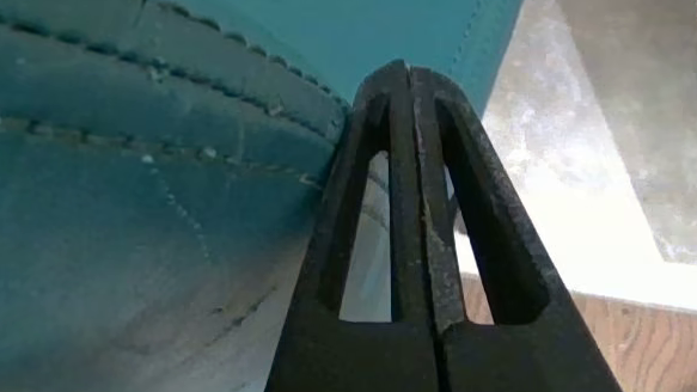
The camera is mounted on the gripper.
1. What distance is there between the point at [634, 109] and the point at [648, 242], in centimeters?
approximately 17.4 centimeters
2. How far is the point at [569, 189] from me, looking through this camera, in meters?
approximately 0.876 meters
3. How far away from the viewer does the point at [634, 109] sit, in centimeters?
approximately 92.0 centimeters
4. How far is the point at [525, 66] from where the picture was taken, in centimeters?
approximately 95.2 centimeters
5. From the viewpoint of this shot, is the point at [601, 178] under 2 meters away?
yes
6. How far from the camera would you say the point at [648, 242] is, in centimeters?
approximately 84.2 centimeters
